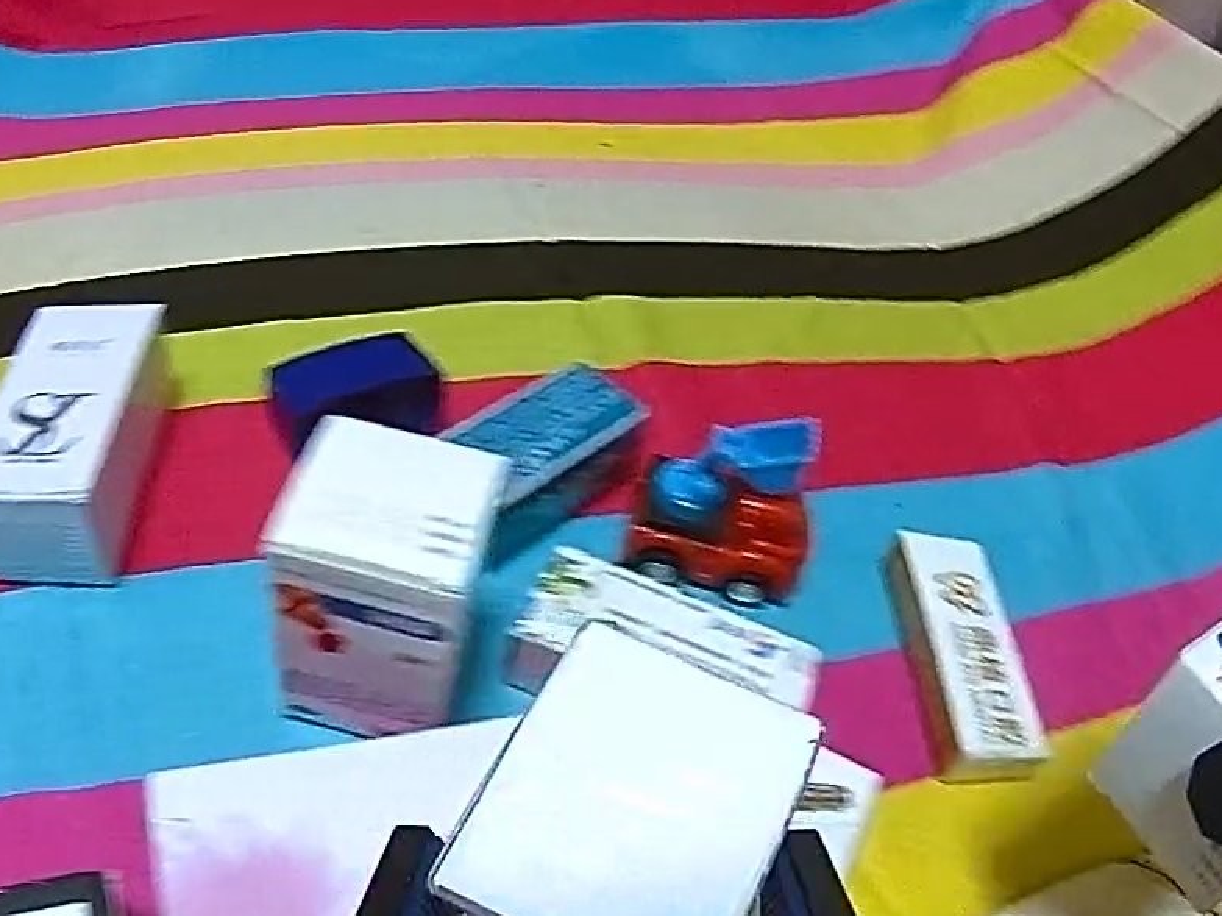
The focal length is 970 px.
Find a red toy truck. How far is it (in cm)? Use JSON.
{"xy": [720, 528], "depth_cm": 26.3}
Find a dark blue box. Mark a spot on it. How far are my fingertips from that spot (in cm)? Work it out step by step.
Where the fingertips would meet: pixel (594, 853), depth ≈ 13.1 cm
Dark blue box: pixel (356, 383), depth ≈ 26.9 cm
Ahead = object depth - fingertip depth = 26.9 - 13.1 = 13.8 cm
Right of the fingertips ≈ -6.9 cm
Down from the fingertips ≈ -9.8 cm
Straight-line distance = √(ahead² + right² + down²) = √(13.8² + (-6.9)² + (-9.8)²) = 18.3 cm
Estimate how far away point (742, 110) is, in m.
0.505
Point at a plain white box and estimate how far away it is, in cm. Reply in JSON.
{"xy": [626, 848], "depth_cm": 10.5}
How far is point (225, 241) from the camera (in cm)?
34.6
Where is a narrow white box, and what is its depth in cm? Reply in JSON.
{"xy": [969, 676], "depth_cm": 25.6}
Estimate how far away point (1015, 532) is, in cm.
32.3
